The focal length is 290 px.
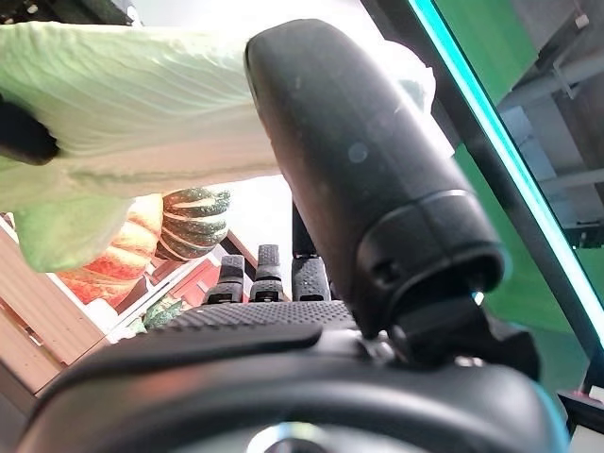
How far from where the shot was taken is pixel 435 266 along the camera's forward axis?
53mm

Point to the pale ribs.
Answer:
(122, 105)

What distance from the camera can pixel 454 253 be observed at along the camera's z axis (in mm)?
53

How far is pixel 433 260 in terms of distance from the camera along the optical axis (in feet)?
0.174
